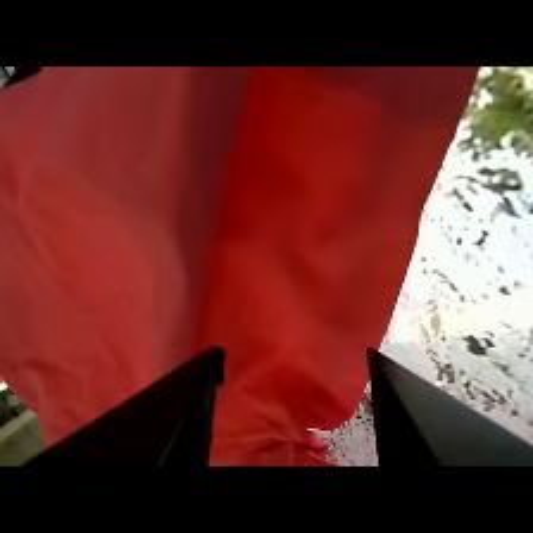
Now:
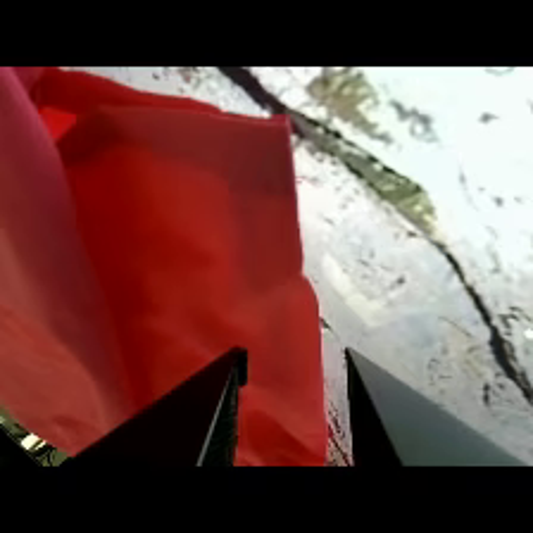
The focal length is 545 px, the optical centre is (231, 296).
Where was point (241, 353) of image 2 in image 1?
on the gripper
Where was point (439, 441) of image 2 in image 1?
on the gripper
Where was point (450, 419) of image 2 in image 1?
on the gripper
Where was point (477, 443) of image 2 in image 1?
on the gripper
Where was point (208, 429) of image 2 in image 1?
on the gripper
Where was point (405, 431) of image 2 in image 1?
on the gripper
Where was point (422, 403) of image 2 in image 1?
on the gripper
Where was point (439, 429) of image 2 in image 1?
on the gripper
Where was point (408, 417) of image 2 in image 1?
on the gripper
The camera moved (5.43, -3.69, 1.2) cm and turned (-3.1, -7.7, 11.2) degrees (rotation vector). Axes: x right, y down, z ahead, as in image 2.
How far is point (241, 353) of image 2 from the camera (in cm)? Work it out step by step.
In image 1: it moves with the camera, so can't triangulate
Depth ≈ 16.3 cm
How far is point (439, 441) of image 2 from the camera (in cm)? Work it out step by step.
In image 1: it moves with the camera, so can't triangulate
Depth ≈ 10.7 cm
